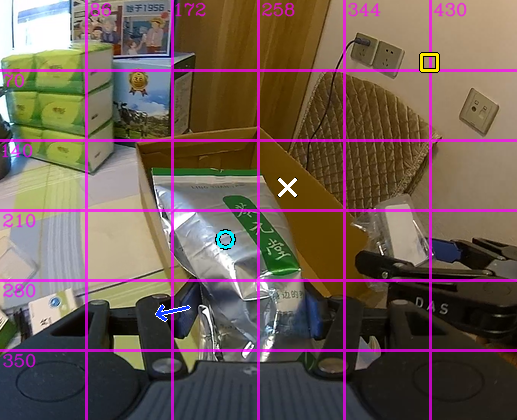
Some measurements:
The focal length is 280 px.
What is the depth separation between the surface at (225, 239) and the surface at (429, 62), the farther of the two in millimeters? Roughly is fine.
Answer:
428 mm.
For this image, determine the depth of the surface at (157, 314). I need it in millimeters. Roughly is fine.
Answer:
85 mm.
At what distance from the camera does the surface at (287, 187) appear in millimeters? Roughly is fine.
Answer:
445 mm.
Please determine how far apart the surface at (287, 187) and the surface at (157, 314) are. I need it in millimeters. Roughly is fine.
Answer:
376 mm.
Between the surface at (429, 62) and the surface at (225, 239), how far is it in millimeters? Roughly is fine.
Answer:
735 mm.
